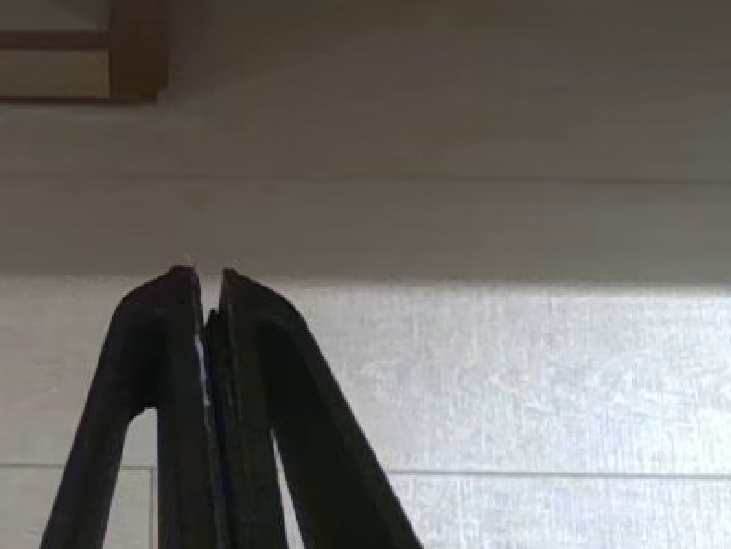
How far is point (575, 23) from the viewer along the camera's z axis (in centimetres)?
87.9

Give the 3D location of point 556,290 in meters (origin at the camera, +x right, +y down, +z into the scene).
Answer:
(0.114, 0.011, 0.791)

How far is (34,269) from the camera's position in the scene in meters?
0.735

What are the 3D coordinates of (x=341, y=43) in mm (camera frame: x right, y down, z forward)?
(-20, -157, 843)

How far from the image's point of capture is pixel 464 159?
2.692 feet

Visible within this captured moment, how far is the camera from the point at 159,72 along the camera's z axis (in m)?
0.775

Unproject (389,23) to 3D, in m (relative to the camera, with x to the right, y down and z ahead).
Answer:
(0.012, -0.172, 0.856)

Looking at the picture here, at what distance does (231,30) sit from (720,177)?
1.094 ft

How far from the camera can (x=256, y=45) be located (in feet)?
2.729

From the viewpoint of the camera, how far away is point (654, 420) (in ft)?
2.510

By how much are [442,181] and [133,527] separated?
0.316 m

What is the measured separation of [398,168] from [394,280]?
80 mm

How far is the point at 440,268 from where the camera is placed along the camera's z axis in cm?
78.5

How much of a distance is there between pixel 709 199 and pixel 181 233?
13.38 inches

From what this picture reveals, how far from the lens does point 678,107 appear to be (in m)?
0.863

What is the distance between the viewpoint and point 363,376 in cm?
74.2
